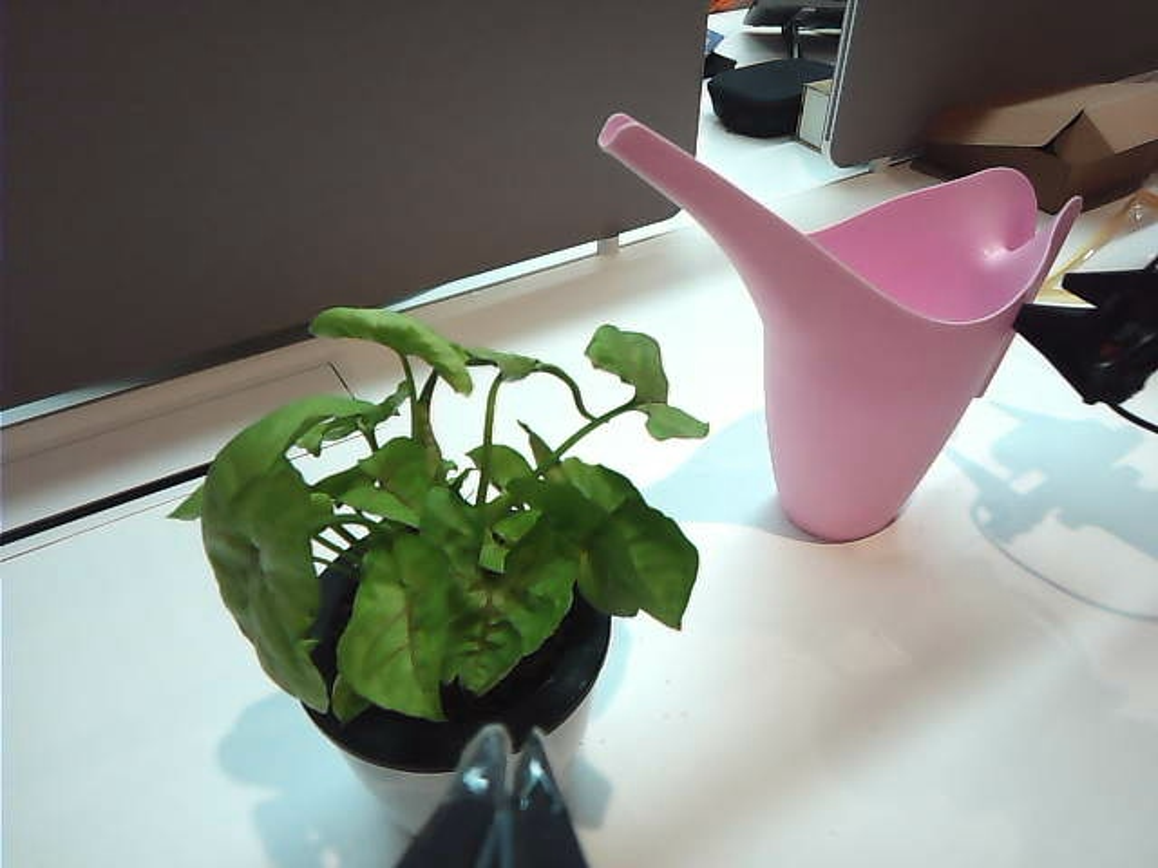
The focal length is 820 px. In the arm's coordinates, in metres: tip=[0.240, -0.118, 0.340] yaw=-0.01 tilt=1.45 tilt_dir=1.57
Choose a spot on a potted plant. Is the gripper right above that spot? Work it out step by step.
Potted plant: at (424, 592)
Where the gripper would land: below the picture
Offset right in the picture ≈ -0.050 m
Offset up in the picture ≈ 0.122 m
Picture right, in the arm's axes = (cos(yaw), sin(yaw)) = (cos(-0.01), sin(-0.01)) = (1.000, -0.010)
Picture up, in the arm's axes = (-sin(yaw), cos(yaw)) = (0.010, 1.000)
Move = offset right × picture right + offset up × picture up = -0.050 × (1.000, -0.010) + 0.122 × (0.010, 1.000) = (-0.049, 0.122) m
New position = tip + move = (0.240, -0.118) + (-0.049, 0.122) = (0.191, 0.004) m
Distance to move = √((-0.049)² + 0.122²) = 0.131 m
Lined up (within 0.02 m)? 0.131 ≥ 0.02, so no
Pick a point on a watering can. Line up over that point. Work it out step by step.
Watering can: at (887, 308)
Where the gripper would land: below the picture
Offset right in the picture ≈ 0.143 m
Offset up in the picture ≈ 0.308 m
Picture right, in the arm's axes = (cos(yaw), sin(yaw)) = (cos(-0.01), sin(-0.01)) = (1.000, -0.010)
Picture up, in the arm's axes = (-sin(yaw), cos(yaw)) = (0.010, 1.000)
Move = offset right × picture right + offset up × picture up = 0.143 × (1.000, -0.010) + 0.308 × (0.010, 1.000) = (0.146, 0.307) m
New position = tip + move = (0.240, -0.118) + (0.146, 0.307) = (0.386, 0.189) m
Distance to move = √(0.146² + 0.307²) = 0.340 m
Lined up to begin with (within 0.02 m)? 0.340 ≥ 0.02, so no
